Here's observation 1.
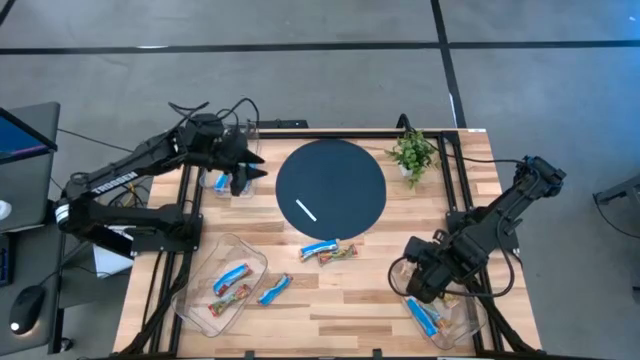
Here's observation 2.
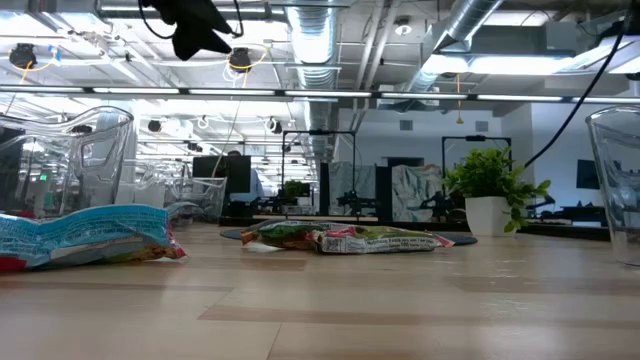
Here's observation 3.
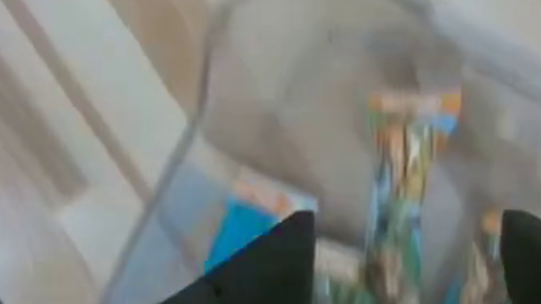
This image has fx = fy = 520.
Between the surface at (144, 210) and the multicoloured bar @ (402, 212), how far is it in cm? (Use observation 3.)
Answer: 13.1 centimeters or so.
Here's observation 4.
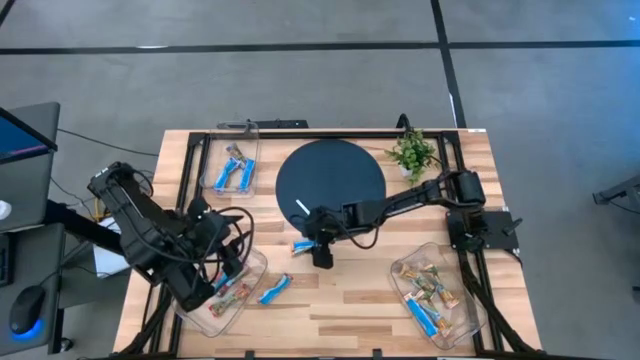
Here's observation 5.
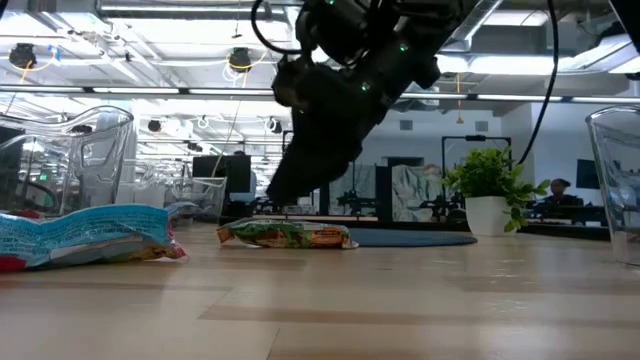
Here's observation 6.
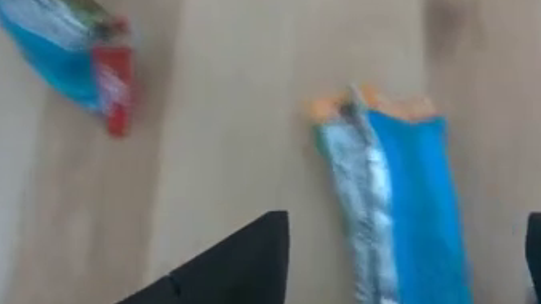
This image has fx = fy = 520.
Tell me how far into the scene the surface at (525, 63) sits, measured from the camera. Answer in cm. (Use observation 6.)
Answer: Roughly 15.9 centimeters.
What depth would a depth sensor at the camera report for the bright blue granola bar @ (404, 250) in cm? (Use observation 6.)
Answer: The depth is 13.3 centimeters.
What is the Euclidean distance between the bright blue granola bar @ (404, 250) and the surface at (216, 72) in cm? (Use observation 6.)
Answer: Close to 9.4 centimeters.
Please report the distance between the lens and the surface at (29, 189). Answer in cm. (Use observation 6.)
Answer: Somewhere near 19.4 centimeters.
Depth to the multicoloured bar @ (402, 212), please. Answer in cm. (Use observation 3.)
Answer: 21.9 centimeters, roughly.
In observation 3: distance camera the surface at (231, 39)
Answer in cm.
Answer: Around 25.0 centimeters.
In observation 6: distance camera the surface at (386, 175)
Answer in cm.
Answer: It's about 14.0 centimeters away.
